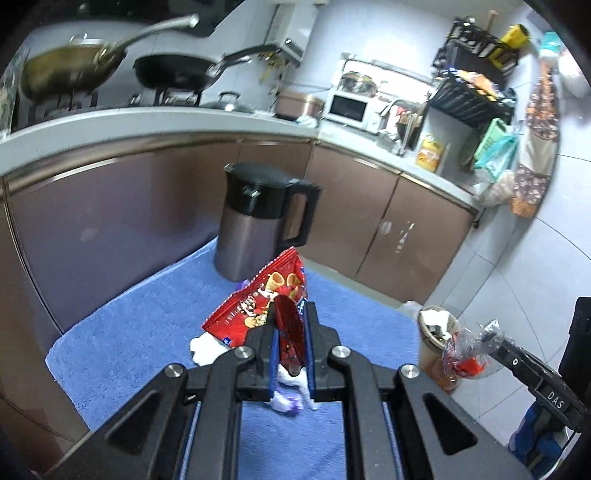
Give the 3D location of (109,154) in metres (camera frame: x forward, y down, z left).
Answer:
(0.242, -0.146, 0.281)

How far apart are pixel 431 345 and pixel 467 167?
1.116m

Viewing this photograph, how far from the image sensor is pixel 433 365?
27.69 inches

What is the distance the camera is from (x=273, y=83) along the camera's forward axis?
1335 mm

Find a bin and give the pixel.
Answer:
[434, 332]

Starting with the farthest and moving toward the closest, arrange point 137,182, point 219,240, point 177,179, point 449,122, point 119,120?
point 449,122
point 219,240
point 177,179
point 137,182
point 119,120

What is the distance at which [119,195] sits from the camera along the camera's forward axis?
0.294 m

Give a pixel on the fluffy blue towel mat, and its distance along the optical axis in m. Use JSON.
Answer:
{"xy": [129, 332], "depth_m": 0.305}

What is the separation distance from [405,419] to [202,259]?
0.548 m

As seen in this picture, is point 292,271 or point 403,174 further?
point 403,174

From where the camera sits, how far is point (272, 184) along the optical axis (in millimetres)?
410

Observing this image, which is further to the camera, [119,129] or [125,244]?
[125,244]

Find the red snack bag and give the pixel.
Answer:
(263, 299)

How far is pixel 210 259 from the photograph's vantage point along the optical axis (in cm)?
54.1

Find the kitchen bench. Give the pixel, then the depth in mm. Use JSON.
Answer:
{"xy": [166, 121], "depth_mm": 308}

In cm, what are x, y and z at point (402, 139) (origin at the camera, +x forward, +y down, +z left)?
(127.5, -73.6, -74.0)

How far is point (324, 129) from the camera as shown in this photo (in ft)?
4.877

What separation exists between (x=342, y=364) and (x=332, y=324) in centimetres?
41.4

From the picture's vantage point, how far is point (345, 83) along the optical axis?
4.183 feet

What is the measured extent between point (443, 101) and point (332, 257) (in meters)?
1.213

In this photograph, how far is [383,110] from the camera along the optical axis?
105.9cm
